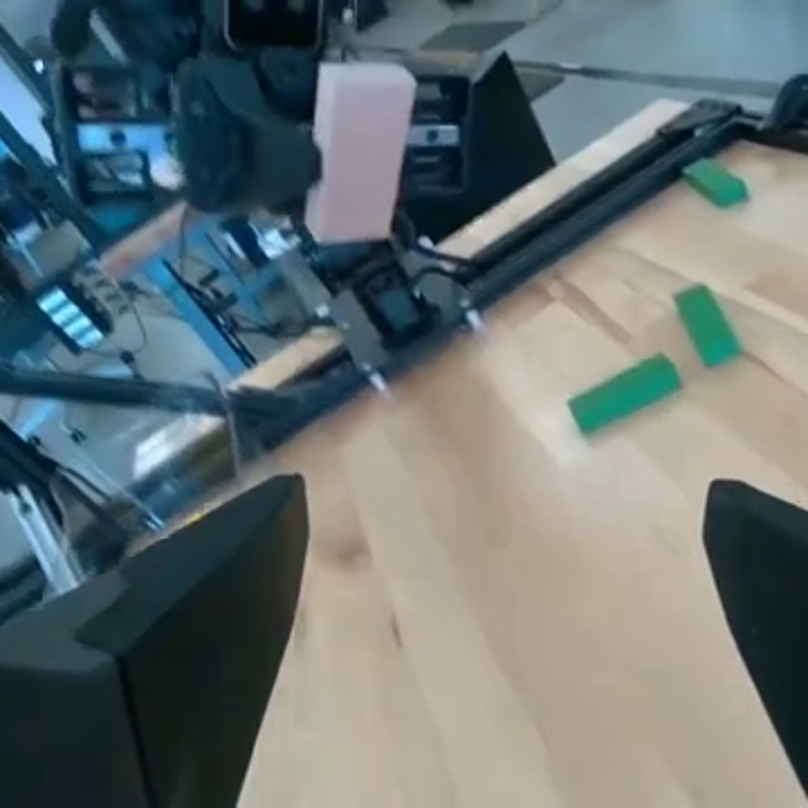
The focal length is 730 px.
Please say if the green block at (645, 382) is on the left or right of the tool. Right.
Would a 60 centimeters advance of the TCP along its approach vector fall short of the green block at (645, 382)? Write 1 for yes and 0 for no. 0
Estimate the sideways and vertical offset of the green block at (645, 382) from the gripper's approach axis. 13.1 centimeters to the right, then 10.7 centimeters down.
